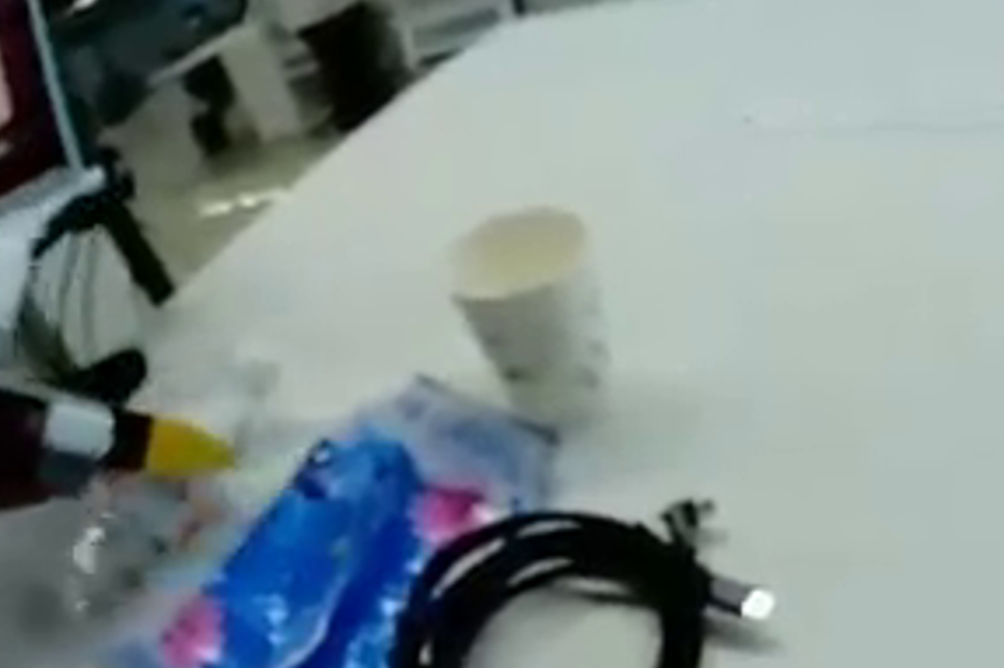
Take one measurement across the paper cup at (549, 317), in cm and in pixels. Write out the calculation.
Actual span ≈ 5.2 cm
Endpoints: (474, 332), (601, 307)
Span in the image = √((601 - 474)² + (332 - 307)²) = 129 px
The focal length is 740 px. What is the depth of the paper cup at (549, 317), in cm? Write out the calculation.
Depth = focal length × actual span / span in the image = 740 × 5.2 / 129 = 29.8 cm
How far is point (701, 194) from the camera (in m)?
0.453
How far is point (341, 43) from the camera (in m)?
3.042
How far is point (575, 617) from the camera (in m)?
0.256
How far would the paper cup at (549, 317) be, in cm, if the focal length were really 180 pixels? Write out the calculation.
Depth = focal length × actual span / span in the image = 180 × 5.2 / 129 = 7.3 cm
